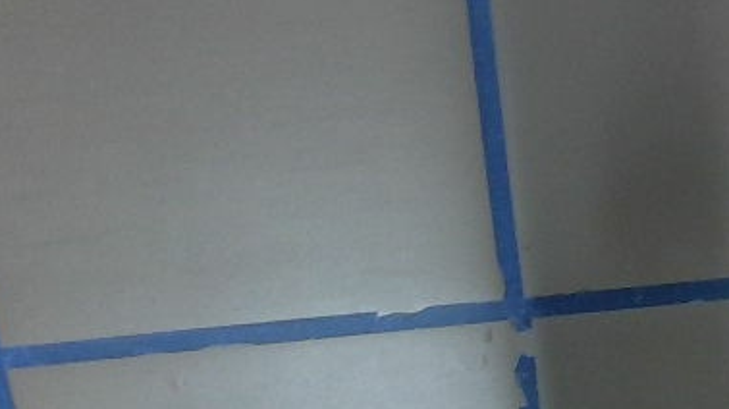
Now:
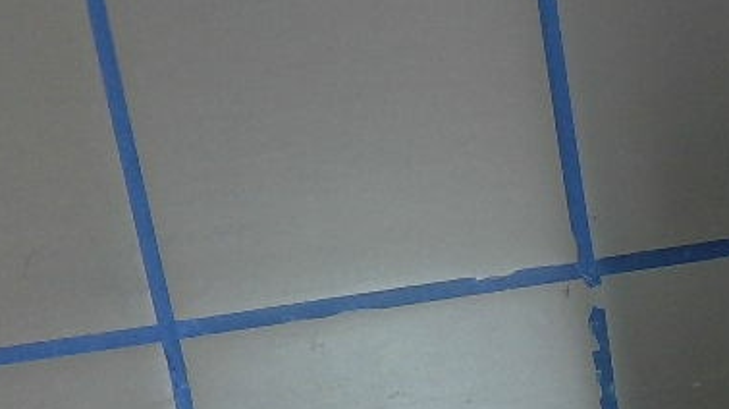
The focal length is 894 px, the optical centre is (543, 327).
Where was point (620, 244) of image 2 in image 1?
[556, 281]
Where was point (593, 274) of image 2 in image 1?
[522, 316]
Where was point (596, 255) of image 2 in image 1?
[527, 294]
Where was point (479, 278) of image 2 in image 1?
[381, 314]
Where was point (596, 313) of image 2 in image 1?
[525, 362]
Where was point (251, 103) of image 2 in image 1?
[95, 80]
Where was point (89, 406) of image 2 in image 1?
out of view
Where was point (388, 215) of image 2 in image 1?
[269, 230]
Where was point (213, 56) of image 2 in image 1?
[44, 18]
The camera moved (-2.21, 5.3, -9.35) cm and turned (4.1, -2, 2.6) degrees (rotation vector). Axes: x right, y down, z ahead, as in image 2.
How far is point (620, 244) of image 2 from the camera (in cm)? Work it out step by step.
Same point in image 1: (556, 281)
Lens distortion: small
Without the rotation = (556, 281) rotated by (-4.1, 2, -2.6) degrees = (587, 344)
Disparity in y = 344 - 244 = 100 px
Pixels from centre = 344 - 327 = 17 px
Depth = (focal length · move down - pixels from centre · move ahead) / disparity = (894 · 5.3 - 17 · (-9.35)) / 100 = (4738.2 - (-158.95)) / 100 = 4897.15 / 100 = 49.0 cm
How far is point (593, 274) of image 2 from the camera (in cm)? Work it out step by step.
Same point in image 1: (522, 316)
Lens distortion: small
Without the rotation = (522, 316) rotated by (-4.1, 2, -2.6) degrees = (554, 380)
Disparity in y = 380 - 274 = 106 px
Pixels from centre = 380 - 327 = 53 px
Depth = (focal length · move down - pixels from centre · move ahead) / disparity = (894 · 5.3 - 53 · (-9.35)) / 106 = (4738.2 - (-495.55)) / 106 = 5233.75 / 106 = 49.4 cm
